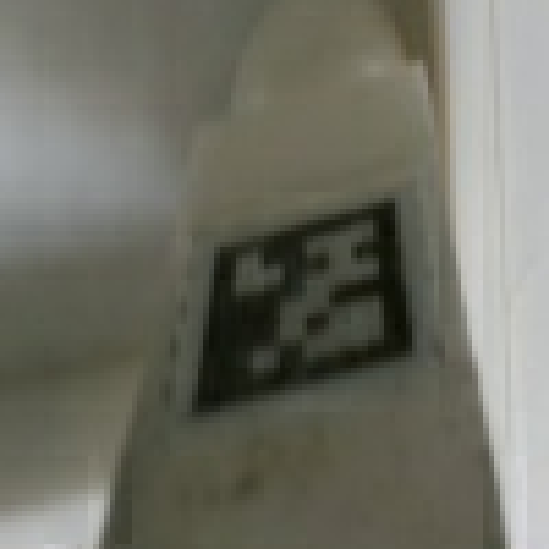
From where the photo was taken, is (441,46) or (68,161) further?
(68,161)

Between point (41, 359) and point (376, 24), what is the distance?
68 mm

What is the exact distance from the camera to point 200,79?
14.7 cm

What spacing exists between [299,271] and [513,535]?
7.3cm

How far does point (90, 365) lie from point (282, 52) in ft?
0.168

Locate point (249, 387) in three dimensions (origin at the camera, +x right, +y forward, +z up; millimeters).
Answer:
(-2, 69, -5)

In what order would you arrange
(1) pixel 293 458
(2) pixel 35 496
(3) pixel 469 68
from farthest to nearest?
(2) pixel 35 496
(3) pixel 469 68
(1) pixel 293 458

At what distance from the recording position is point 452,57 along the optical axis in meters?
0.119

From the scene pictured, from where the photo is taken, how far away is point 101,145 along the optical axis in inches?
5.93

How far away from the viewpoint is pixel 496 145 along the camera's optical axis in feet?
0.401

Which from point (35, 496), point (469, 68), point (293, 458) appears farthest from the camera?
point (35, 496)

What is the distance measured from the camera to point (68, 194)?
0.153 metres

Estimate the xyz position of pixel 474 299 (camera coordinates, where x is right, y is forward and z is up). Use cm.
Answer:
(3.0, 12.8, -0.2)

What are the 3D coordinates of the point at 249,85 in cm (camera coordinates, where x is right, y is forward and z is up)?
(-0.4, 13.6, 1.7)

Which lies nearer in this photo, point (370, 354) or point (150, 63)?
point (370, 354)

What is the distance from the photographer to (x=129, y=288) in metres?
0.156

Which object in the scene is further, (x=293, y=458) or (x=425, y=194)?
(x=425, y=194)

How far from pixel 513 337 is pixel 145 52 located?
65 mm

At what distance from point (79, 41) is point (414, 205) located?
7.7 cm

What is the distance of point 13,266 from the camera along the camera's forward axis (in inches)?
6.14

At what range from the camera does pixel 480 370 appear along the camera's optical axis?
13.1 centimetres

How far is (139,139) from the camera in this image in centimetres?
15.0
